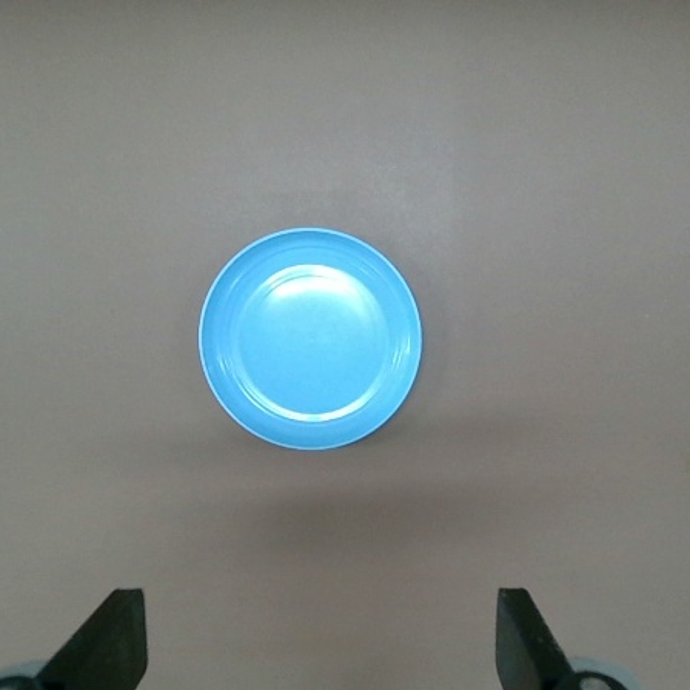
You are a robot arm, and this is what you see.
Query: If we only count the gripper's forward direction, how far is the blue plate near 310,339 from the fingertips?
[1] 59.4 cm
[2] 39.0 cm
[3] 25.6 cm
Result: [2]
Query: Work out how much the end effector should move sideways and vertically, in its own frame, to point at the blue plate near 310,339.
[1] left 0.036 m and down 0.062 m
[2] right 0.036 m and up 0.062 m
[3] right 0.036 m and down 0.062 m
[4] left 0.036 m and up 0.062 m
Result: [4]
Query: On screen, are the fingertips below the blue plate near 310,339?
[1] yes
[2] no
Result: [1]
